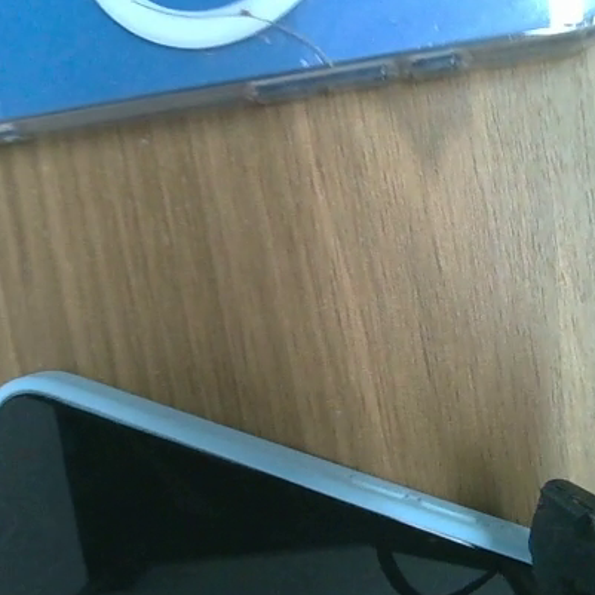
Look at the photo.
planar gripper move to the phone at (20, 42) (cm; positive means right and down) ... -5.0, -7.1
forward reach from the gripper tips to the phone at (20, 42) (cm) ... 6.4
